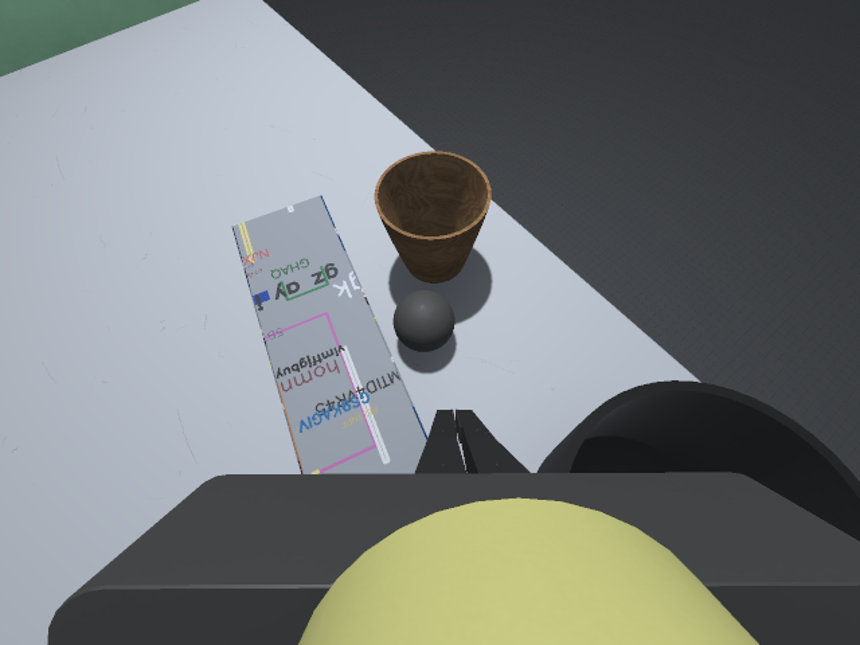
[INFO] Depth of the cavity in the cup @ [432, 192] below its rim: 0.065 m
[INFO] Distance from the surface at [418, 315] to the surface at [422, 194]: 0.096 m
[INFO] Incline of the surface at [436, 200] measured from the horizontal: 79 degrees
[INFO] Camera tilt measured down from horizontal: 65 degrees
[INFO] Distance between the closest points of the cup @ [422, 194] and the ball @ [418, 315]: 0.016 m
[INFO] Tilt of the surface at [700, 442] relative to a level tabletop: 85 degrees
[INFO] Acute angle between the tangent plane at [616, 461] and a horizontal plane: 0 degrees
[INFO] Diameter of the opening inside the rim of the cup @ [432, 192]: 0.066 m
